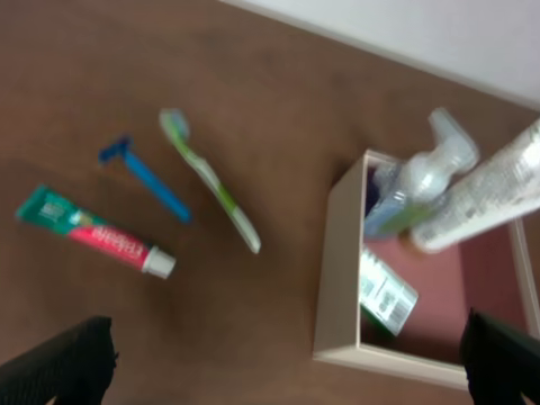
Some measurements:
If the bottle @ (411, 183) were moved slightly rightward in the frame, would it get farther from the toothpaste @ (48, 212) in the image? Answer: Yes.
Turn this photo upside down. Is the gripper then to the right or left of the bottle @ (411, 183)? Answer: Right.
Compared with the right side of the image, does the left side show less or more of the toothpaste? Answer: More.
